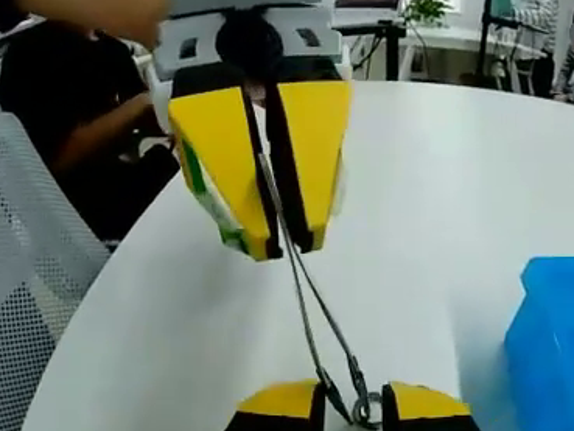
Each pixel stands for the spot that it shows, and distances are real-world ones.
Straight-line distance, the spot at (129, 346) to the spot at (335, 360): 12.0cm.
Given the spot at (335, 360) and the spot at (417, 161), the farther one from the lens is the spot at (417, 161).
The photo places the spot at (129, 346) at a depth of 16.8cm.
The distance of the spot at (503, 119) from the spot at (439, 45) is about 159.6cm.
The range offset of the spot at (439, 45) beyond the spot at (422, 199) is 135.8cm.
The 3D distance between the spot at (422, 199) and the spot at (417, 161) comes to 7.0cm.
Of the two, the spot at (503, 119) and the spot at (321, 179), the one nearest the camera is the spot at (321, 179).
